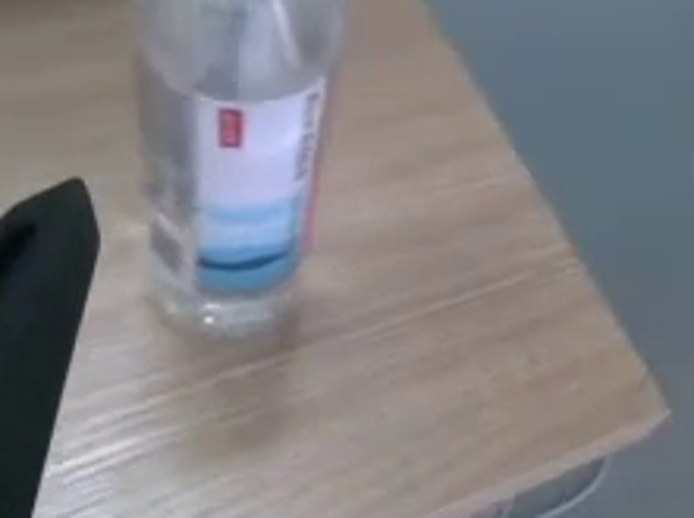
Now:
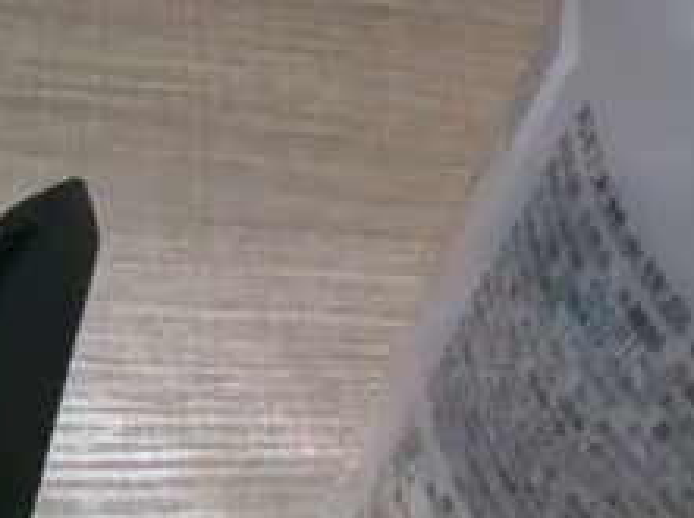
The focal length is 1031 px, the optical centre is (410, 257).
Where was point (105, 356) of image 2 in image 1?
hidden
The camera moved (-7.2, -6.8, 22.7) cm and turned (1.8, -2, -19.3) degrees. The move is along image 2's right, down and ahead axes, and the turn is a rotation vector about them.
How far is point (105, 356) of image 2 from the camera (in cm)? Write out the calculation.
In image 1: hidden, so can't triangulate
Depth ~ 17.4 cm
